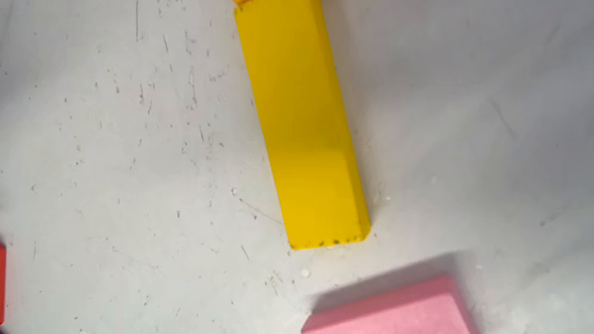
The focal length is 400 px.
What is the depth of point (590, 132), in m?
0.12
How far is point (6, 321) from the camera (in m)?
0.29
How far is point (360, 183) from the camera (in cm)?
15.2
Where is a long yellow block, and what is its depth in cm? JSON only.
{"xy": [283, 31], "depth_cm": 14.4}
